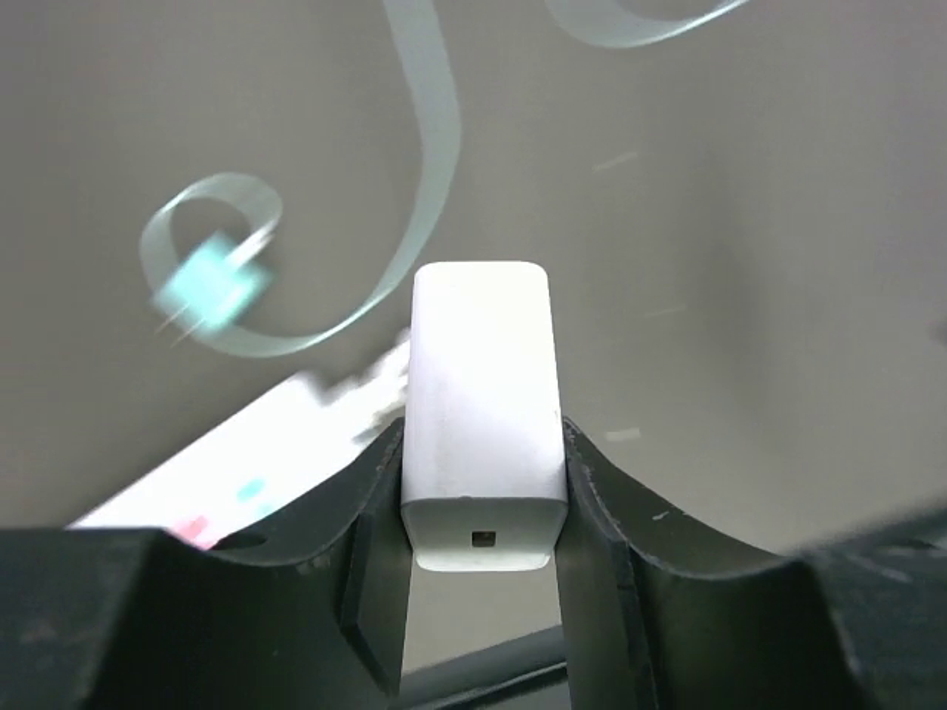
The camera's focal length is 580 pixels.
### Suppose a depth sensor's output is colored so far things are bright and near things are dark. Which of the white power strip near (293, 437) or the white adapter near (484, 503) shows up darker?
the white adapter

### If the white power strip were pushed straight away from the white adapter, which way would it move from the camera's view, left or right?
left

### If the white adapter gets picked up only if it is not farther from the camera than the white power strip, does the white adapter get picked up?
yes

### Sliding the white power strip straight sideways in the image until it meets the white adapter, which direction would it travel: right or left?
right

